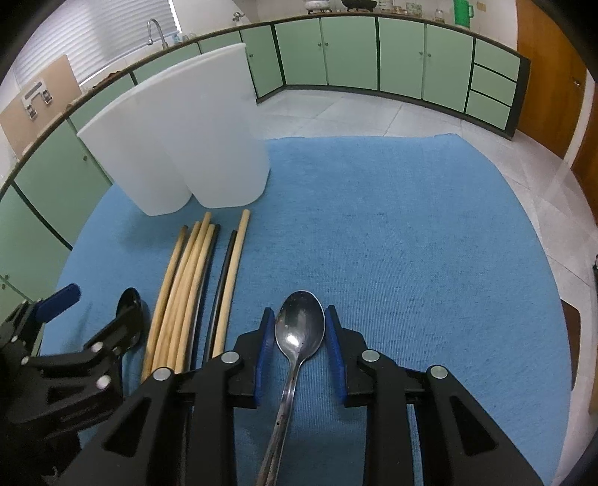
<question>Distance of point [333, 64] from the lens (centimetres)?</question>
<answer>Somewhere near 142.5 cm.</answer>
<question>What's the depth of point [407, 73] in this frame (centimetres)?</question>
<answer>Estimated at 118.1 cm.</answer>
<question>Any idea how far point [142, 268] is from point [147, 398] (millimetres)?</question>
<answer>Estimated: 146 mm.</answer>
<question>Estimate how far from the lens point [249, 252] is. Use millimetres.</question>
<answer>Roughly 154 mm from the viewpoint.</answer>
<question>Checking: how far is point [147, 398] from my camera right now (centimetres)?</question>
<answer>4.9 cm from the camera.</answer>
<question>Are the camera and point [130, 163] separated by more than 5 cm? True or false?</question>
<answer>true</answer>
